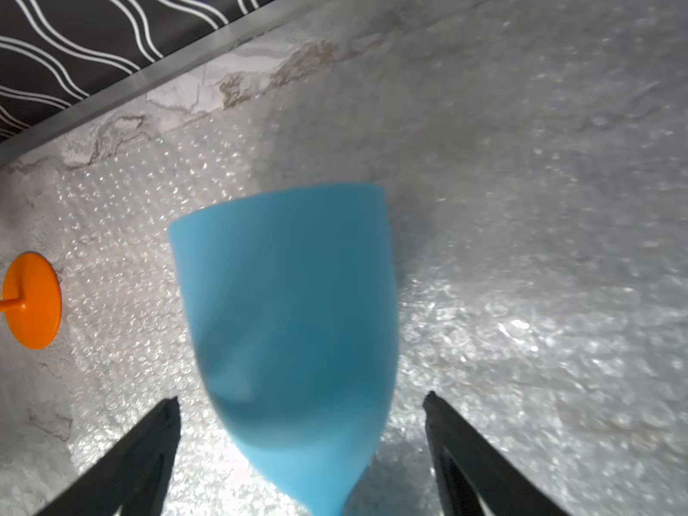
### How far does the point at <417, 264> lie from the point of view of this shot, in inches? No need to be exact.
Around 6 inches.

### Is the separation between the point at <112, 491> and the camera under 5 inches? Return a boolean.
True

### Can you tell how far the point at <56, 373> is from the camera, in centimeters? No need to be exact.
Around 20 centimeters.

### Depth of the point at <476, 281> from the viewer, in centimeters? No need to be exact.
Around 14 centimeters.

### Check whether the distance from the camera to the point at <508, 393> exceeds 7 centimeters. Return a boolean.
True

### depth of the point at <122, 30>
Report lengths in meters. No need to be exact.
Around 0.17 meters.

